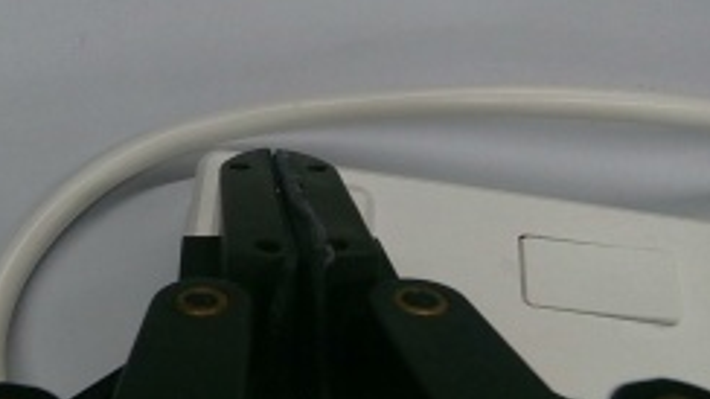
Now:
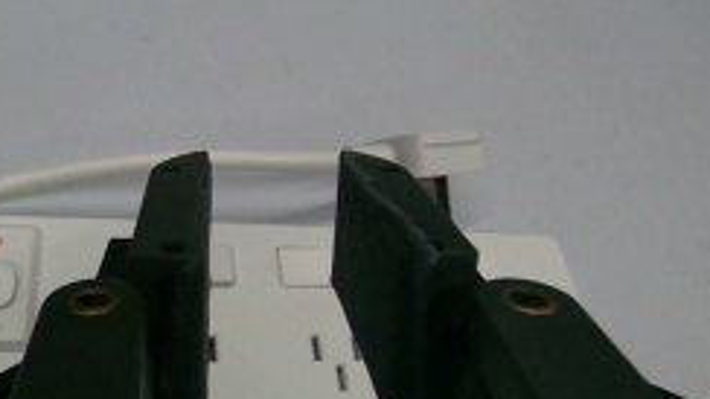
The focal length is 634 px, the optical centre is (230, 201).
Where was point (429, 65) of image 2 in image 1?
out of view
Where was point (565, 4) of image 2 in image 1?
out of view
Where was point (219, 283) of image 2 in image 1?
[649, 322]
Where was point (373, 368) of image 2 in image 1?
on the gripper
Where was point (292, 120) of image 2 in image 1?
[695, 48]
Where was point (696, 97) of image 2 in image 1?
out of view
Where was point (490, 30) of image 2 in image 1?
out of view
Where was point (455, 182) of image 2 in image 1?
out of view
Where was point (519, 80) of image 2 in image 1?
out of view
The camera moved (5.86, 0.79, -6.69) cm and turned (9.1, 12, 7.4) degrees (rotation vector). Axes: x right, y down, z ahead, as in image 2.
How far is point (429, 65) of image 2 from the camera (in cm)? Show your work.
Match in image 1: out of view, so can't triangulate
Depth by eye ≈ 30.1 cm
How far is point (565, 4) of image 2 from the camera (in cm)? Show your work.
Match in image 1: out of view, so can't triangulate
Depth by eye ≈ 34.9 cm
